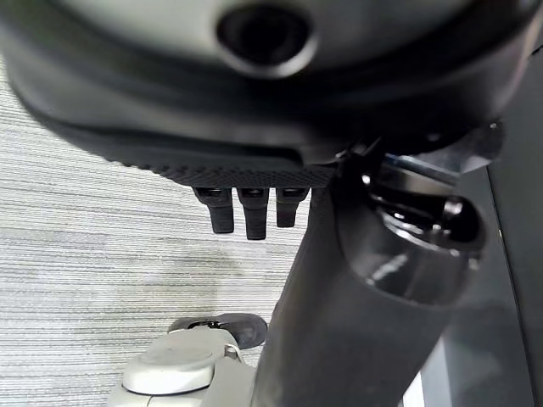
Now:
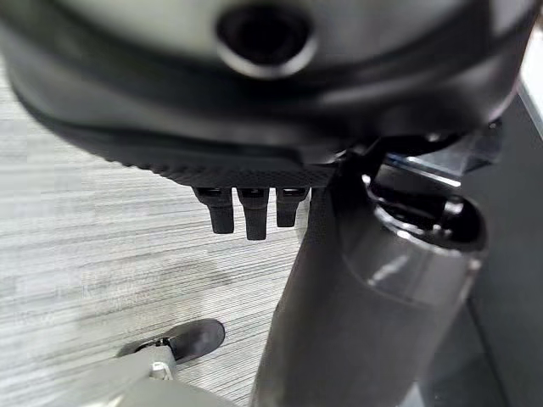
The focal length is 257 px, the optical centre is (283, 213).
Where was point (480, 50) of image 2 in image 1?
on the gripper
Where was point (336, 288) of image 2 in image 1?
on the gripper
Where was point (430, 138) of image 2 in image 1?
on the gripper
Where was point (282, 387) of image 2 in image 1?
on the gripper
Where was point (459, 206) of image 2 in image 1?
on the gripper
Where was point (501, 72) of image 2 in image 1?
on the gripper
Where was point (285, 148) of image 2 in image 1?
on the gripper
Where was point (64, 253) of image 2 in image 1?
[133, 217]
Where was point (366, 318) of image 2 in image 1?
on the gripper
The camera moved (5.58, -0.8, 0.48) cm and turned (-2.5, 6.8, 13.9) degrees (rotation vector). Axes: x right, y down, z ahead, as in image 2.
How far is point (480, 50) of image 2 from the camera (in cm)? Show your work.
Match in image 1: it moves with the camera, so can't triangulate
Depth ≈ 4.5 cm
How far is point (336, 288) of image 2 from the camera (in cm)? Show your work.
Match in image 1: it moves with the camera, so can't triangulate
Depth ≈ 6.9 cm
